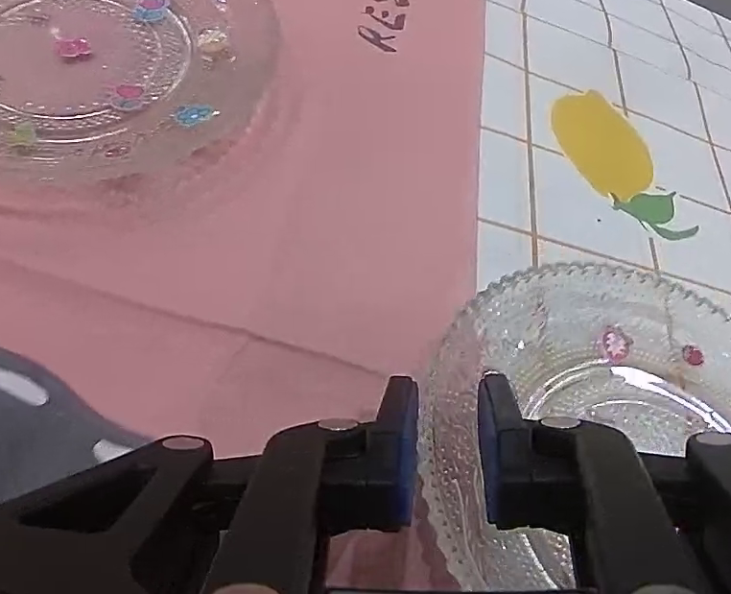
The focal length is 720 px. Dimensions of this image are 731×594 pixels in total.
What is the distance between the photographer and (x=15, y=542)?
0.07 metres

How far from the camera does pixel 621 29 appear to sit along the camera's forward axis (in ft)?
1.12

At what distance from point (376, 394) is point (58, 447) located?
0.08 m

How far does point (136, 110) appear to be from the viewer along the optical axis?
0.703 ft

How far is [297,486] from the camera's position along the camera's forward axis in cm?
8.8

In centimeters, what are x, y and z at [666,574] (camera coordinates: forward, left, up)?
(6.4, -2.9, -2.9)

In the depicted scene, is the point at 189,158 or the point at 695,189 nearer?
the point at 189,158

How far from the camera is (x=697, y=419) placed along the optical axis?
186 millimetres

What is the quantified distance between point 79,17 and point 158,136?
69 millimetres

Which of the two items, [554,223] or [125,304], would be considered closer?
[125,304]

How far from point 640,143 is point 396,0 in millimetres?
123

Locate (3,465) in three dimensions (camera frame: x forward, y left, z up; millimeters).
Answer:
(143, 82, -39)

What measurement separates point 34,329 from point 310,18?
169 mm

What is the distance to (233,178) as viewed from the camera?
210 mm

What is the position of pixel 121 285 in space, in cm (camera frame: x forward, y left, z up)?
(17.9, 6.3, 0.2)

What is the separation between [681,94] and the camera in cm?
32.1

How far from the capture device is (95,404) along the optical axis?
0.16 m

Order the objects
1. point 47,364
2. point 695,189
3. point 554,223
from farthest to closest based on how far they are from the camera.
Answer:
point 695,189 > point 554,223 > point 47,364

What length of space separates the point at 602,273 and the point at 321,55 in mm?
132

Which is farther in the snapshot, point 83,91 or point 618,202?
point 618,202

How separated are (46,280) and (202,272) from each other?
4.2cm

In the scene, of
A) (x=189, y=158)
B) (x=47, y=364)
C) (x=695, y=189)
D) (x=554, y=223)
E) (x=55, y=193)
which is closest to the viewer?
(x=47, y=364)

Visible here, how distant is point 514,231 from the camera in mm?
230
